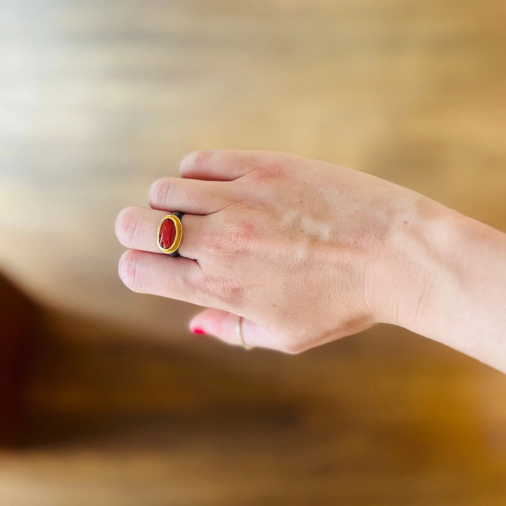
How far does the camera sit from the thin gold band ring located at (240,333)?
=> ~27 cm.
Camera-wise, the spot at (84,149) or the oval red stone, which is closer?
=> The oval red stone.
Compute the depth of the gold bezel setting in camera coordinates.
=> ~24 cm.
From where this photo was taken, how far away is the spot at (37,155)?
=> ~30 cm.
